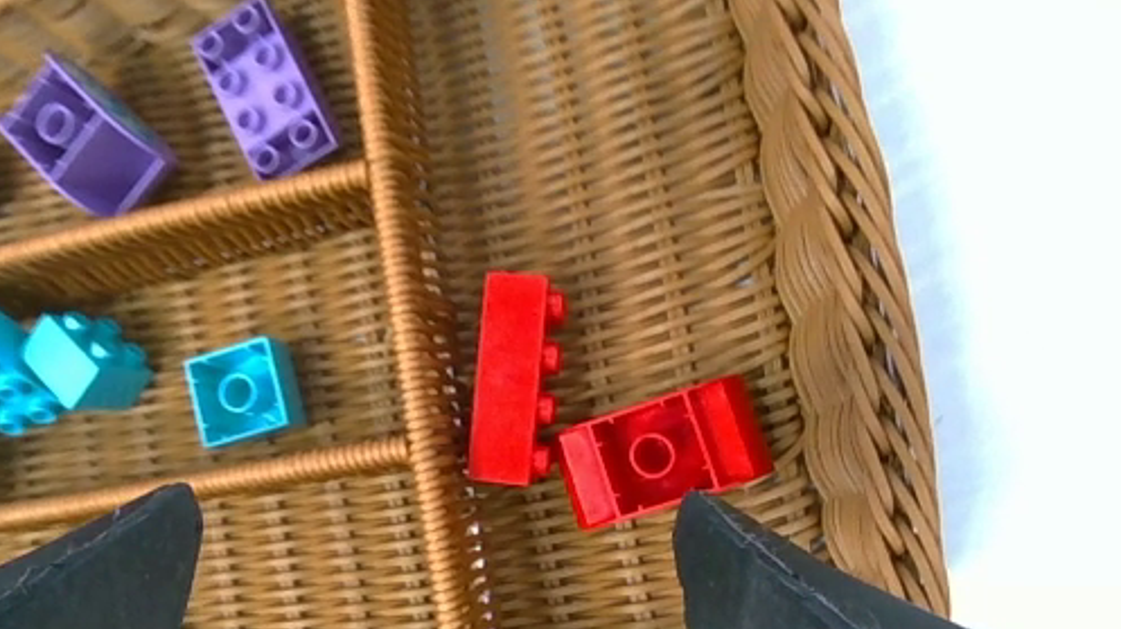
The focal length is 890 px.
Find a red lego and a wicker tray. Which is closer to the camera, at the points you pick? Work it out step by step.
Red lego: pixel (524, 305), depth ≈ 26.7 cm
Wicker tray: pixel (585, 66), depth ≈ 29.8 cm
Comparison: 26.7 < 29.8
Closer to the camera: red lego
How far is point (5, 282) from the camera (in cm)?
31.3
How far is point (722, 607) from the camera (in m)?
0.12
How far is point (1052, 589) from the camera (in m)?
0.26
